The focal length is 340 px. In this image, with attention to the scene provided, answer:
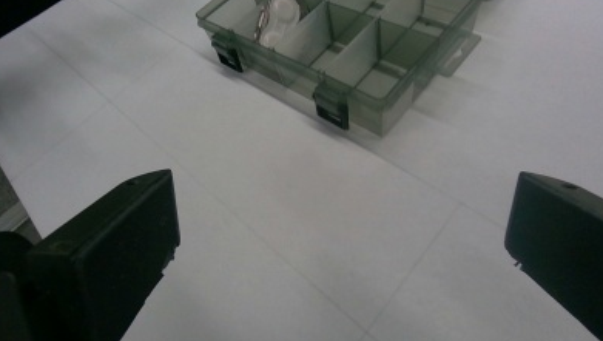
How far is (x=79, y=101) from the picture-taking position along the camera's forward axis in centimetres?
33.3

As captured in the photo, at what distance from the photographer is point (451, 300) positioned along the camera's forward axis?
17.4 cm

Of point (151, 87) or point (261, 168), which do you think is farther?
point (151, 87)

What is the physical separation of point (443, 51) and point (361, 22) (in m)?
0.068

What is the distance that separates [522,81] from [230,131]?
0.716ft

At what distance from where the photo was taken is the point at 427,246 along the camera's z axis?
190mm

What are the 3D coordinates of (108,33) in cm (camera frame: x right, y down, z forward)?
(-22.1, -15.8, 38.5)

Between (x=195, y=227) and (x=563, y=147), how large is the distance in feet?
0.795

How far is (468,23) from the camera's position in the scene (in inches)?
9.17

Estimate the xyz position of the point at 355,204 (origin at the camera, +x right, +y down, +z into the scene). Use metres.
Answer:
(0.035, 0.022, 0.213)

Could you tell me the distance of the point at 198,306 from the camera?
0.671 feet

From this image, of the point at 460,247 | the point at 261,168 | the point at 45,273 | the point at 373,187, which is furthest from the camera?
the point at 261,168

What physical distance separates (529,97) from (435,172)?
0.087 meters

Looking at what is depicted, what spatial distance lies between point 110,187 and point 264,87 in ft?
0.485

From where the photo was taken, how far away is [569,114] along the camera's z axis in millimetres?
210

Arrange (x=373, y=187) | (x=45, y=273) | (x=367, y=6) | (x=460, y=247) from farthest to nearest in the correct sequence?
(x=367, y=6), (x=373, y=187), (x=460, y=247), (x=45, y=273)

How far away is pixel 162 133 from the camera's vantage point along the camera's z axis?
0.285m

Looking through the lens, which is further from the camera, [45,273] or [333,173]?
[333,173]

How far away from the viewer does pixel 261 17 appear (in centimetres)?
27.1

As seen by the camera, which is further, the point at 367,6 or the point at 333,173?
the point at 367,6

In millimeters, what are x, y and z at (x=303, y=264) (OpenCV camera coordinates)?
(1, 56, 202)

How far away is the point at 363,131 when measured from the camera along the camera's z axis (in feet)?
0.782
